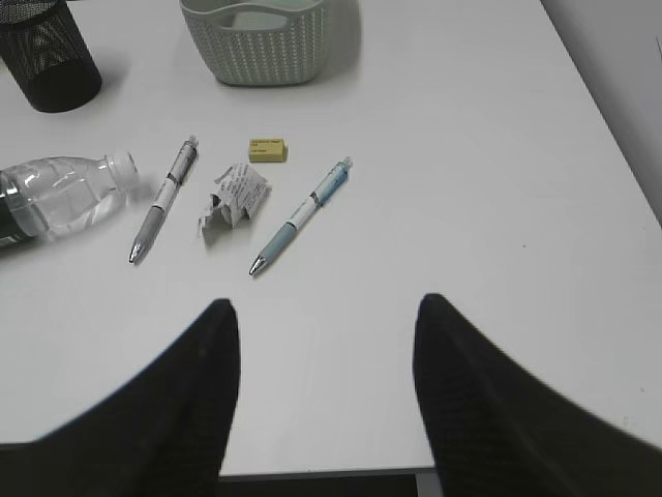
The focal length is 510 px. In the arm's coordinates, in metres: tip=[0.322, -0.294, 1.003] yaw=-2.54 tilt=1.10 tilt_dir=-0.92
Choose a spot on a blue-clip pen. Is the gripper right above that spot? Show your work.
Blue-clip pen: pixel (338, 175)
Spot straight below the gripper: below the picture
Error right in the picture: about -0.003 m
Error up in the picture: about 0.259 m
Picture right, in the arm's axes = (cos(yaw), sin(yaw)) = (cos(-2.54), sin(-2.54)) = (-0.824, -0.566)
Picture up, in the arm's axes = (-sin(yaw), cos(yaw)) = (0.566, -0.824)
Move = error right * picture right + error up * picture up = -0.003 * (-0.824, -0.566) + 0.259 * (0.566, -0.824) = (0.149, -0.212) m
Goal = tip + move = (0.322, -0.294) + (0.149, -0.212) = (0.471, -0.506) m
Distance to move = sqrt(0.149^2 + (-0.212)^2) = 0.259 m
Lined up (within 0.02 m)? 0.259 >= 0.02, so no
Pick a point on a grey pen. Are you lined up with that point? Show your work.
Grey pen: pixel (187, 155)
Spot straight below the gripper: below the picture
Error right in the picture: about -0.141 m
Error up in the picture: about 0.292 m
Picture right, in the arm's axes = (cos(yaw), sin(yaw)) = (cos(-2.54), sin(-2.54)) = (-0.824, -0.566)
Picture up, in the arm's axes = (-sin(yaw), cos(yaw)) = (0.566, -0.824)
Move = error right * picture right + error up * picture up = -0.141 * (-0.824, -0.566) + 0.292 * (0.566, -0.824) = (0.281, -0.161) m
Goal = tip + move = (0.322, -0.294) + (0.281, -0.161) = (0.603, -0.455) m
Distance to move = sqrt(0.281^2 + (-0.161)^2) = 0.324 m
Lined up (within 0.02 m)? 0.324 >= 0.02, so no
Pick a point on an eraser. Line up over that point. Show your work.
Eraser: pixel (265, 150)
Spot straight below the gripper: below the picture
Error right in the picture: about -0.069 m
Error up in the picture: about 0.292 m
Picture right, in the arm's axes = (cos(yaw), sin(yaw)) = (cos(-2.54), sin(-2.54)) = (-0.824, -0.566)
Picture up, in the arm's axes = (-sin(yaw), cos(yaw)) = (0.566, -0.824)
Move = error right * picture right + error up * picture up = -0.069 * (-0.824, -0.566) + 0.292 * (0.566, -0.824) = (0.222, -0.202) m
Goal = tip + move = (0.322, -0.294) + (0.222, -0.202) = (0.544, -0.496) m
Distance to move = sqrt(0.222^2 + (-0.202)^2) = 0.300 m
Lined up already (within 0.02 m)? 0.300 >= 0.02, so no
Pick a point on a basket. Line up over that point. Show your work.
Basket: pixel (263, 41)
Spot straight below the gripper: below the picture
Error right in the picture: about -0.068 m
Error up in the picture: about 0.385 m
Picture right, in the arm's axes = (cos(yaw), sin(yaw)) = (cos(-2.54), sin(-2.54)) = (-0.824, -0.566)
Picture up, in the arm's axes = (-sin(yaw), cos(yaw)) = (0.566, -0.824)
Move = error right * picture right + error up * picture up = -0.068 * (-0.824, -0.566) + 0.385 * (0.566, -0.824) = (0.274, -0.279) m
Goal = tip + move = (0.322, -0.294) + (0.274, -0.279) = (0.596, -0.573) m
Distance to move = sqrt(0.274^2 + (-0.279)^2) = 0.391 m
Lined up already (within 0.02 m)? 0.391 >= 0.02, so no
